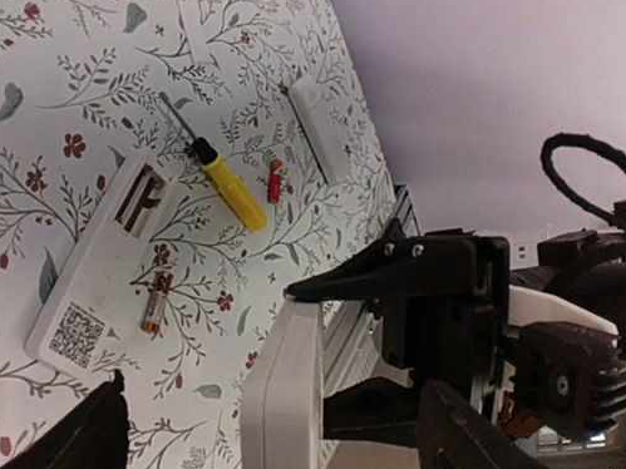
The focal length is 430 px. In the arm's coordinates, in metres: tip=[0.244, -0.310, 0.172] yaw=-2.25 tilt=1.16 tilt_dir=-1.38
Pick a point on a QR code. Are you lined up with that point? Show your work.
QR code: pixel (77, 336)
Where the gripper would land if lowered vertically: (5, 348)
Error right in the picture: about 0.033 m
Error up in the picture: about 0.011 m
Picture right, in the arm's axes = (cos(yaw), sin(yaw)) = (cos(-2.25), sin(-2.25)) = (-0.628, -0.778)
Picture up, in the arm's axes = (-sin(yaw), cos(yaw)) = (0.778, -0.628)
Move = error right * picture right + error up * picture up = 0.033 * (-0.628, -0.778) + 0.011 * (0.778, -0.628) = (-0.012, -0.033) m
New position = tip + move = (0.244, -0.310) + (-0.012, -0.033) = (0.232, -0.343) m
Length of the move = sqrt((-0.012)^2 + (-0.033)^2) = 0.035 m
Lined up (within 0.02 m)? 0.035 >= 0.02, so no
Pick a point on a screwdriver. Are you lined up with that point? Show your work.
Screwdriver: pixel (232, 189)
Where the gripper would land if lowered vertically: (5, 348)
Error right in the picture: about 0.164 m
Error up in the picture: about 0.131 m
Picture right, in the arm's axes = (cos(yaw), sin(yaw)) = (cos(-2.25), sin(-2.25)) = (-0.628, -0.778)
Picture up, in the arm's axes = (-sin(yaw), cos(yaw)) = (0.778, -0.628)
Move = error right * picture right + error up * picture up = 0.164 * (-0.628, -0.778) + 0.131 * (0.778, -0.628) = (-0.001, -0.210) m
New position = tip + move = (0.244, -0.310) + (-0.001, -0.210) = (0.243, -0.520) m
Length of the move = sqrt((-0.001)^2 + (-0.210)^2) = 0.210 m
Lined up (within 0.02 m)? 0.210 >= 0.02, so no
